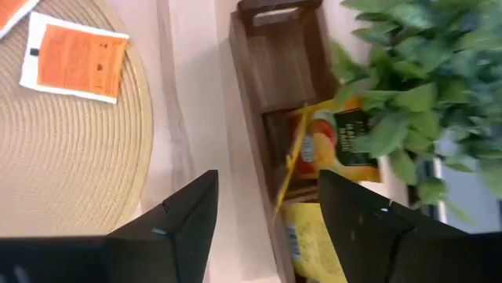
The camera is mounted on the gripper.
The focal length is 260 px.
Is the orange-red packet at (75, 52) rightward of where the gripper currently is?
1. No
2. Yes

1

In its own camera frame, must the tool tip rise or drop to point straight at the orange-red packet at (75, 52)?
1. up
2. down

1

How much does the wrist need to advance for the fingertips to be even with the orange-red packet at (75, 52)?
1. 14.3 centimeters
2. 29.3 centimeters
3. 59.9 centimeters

1

